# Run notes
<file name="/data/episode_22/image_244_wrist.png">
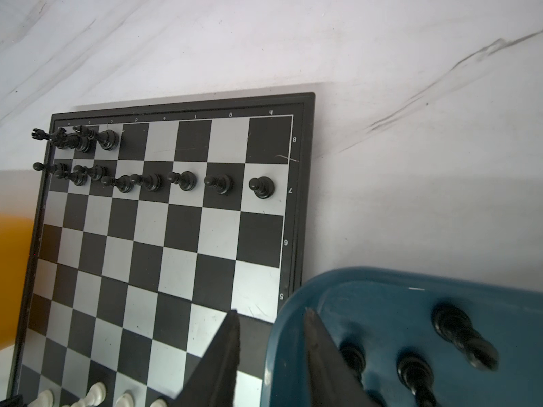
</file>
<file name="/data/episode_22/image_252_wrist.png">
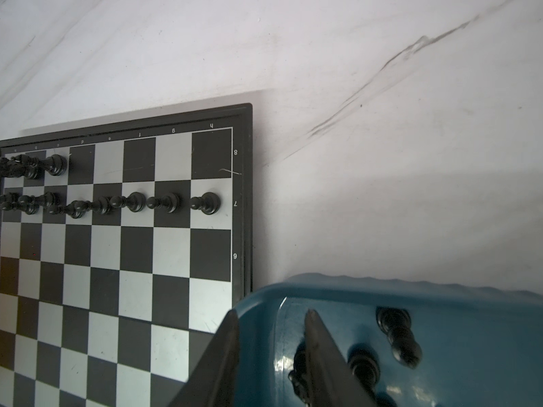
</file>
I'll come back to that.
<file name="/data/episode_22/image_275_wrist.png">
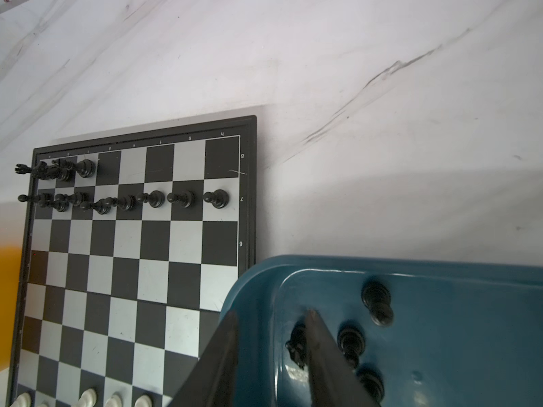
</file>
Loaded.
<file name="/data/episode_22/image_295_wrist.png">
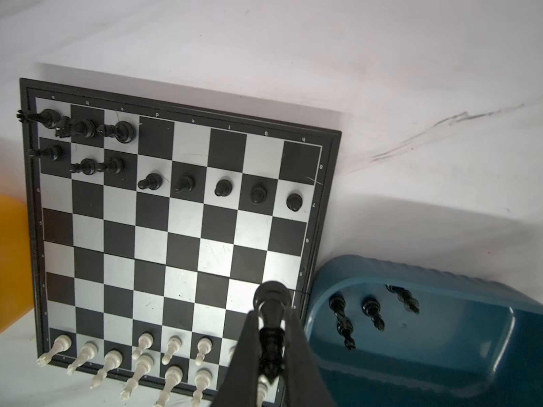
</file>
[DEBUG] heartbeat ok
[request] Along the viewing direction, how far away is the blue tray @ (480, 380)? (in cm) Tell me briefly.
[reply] It's 27.6 cm away.
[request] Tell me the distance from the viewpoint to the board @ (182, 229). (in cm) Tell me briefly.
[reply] Looks like 24.0 cm.
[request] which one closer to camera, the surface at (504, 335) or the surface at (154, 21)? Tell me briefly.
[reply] The surface at (154, 21) is in front.
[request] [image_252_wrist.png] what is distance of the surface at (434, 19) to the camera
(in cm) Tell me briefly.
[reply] It's roughly 14.7 cm from the lens.
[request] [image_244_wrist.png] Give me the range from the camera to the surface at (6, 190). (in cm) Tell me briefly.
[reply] Somewhere near 32.9 cm.
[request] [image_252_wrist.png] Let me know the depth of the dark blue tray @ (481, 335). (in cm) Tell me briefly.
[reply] It's 13.8 cm away.
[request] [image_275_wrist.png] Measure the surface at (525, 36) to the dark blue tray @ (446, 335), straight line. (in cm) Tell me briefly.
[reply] About 20.3 cm apart.
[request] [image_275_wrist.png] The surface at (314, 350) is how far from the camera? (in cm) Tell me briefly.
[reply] Estimated at 7.6 cm.
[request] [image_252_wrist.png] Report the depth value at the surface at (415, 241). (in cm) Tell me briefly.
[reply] About 15.0 cm.
